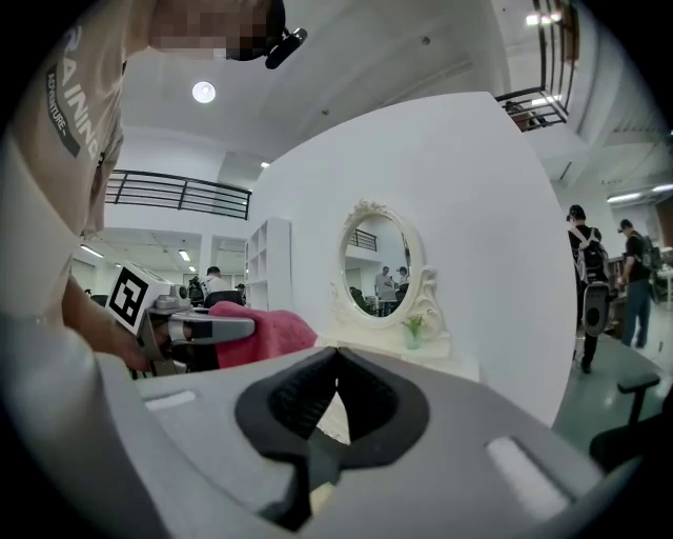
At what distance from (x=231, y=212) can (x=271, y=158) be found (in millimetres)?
2337

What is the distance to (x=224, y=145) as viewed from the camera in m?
3.193

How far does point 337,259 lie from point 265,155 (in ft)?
16.466

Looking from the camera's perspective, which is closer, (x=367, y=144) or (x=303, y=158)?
(x=367, y=144)

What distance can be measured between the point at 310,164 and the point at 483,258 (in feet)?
5.834

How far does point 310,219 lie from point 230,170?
433.6 centimetres

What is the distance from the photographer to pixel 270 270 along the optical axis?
1538mm

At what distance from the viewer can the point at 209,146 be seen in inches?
118.01

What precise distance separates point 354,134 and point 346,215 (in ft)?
2.490

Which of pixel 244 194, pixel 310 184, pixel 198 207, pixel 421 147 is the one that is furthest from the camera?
pixel 244 194

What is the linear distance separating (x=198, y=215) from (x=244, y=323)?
3.948m

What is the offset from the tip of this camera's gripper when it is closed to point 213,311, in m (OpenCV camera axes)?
(-0.165, 0.009, 0.074)

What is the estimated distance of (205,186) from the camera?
109.04 inches

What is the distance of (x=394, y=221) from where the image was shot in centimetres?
83.8

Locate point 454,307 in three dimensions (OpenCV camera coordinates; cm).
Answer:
(52.6, 19.1, 61.9)

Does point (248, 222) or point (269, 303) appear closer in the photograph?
point (269, 303)

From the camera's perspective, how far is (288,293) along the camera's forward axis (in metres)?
1.611

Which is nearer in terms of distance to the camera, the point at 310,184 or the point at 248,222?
the point at 310,184

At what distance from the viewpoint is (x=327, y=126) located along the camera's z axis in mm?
4179

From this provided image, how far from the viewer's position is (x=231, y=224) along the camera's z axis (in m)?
3.158

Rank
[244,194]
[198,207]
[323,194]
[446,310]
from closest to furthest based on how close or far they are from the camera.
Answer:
[446,310]
[323,194]
[198,207]
[244,194]

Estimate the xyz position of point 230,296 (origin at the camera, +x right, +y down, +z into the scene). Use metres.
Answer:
(-0.919, 0.256, 1.182)

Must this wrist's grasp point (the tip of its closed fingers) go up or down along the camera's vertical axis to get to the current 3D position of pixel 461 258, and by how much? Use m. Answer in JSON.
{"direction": "up", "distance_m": 0.088}

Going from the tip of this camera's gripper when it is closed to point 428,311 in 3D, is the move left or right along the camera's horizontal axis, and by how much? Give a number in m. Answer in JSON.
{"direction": "right", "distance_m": 0.426}

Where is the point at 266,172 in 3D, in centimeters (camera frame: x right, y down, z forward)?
(-151.8, -196.1, 286.3)

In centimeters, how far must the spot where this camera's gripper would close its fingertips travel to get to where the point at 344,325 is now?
96.0

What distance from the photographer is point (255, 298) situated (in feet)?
6.148
